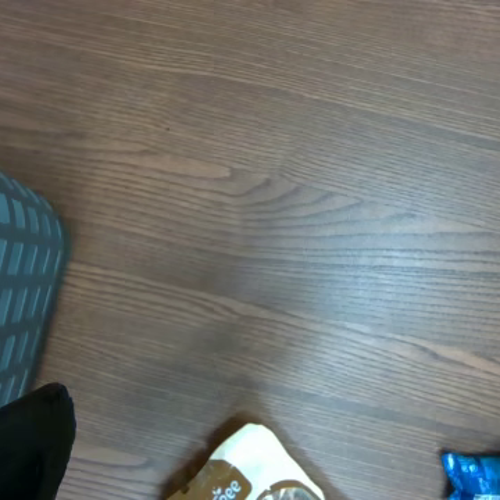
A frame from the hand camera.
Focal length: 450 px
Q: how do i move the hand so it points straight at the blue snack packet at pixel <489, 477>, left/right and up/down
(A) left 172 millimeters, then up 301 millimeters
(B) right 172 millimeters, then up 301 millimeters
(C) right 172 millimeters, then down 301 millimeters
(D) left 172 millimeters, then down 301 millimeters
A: C
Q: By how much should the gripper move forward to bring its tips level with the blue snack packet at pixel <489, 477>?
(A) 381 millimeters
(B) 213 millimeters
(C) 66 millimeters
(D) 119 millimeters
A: B
